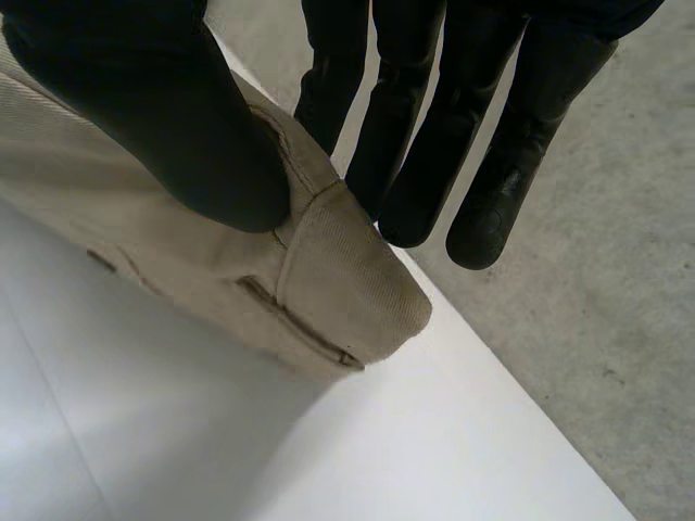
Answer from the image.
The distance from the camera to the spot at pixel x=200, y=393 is 283 mm.
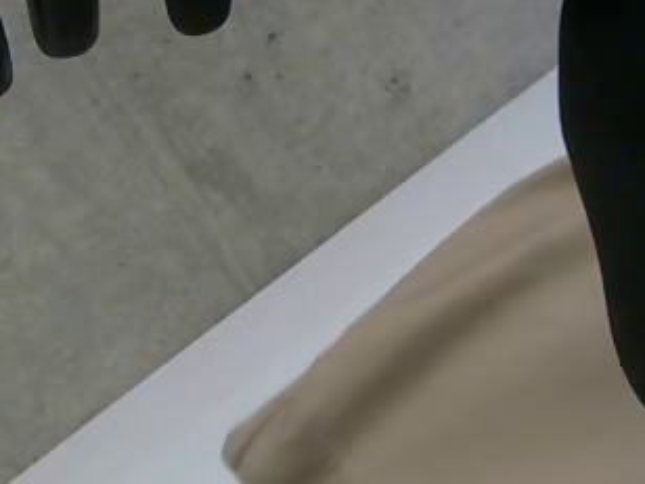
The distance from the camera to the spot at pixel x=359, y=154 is 741 mm.
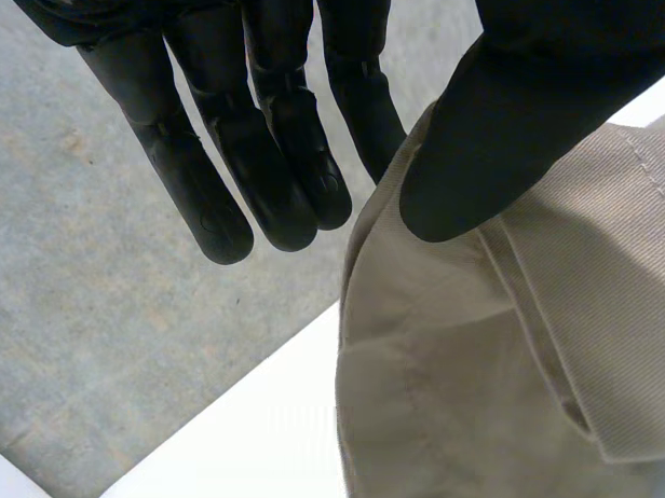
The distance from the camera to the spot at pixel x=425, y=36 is 703 mm.
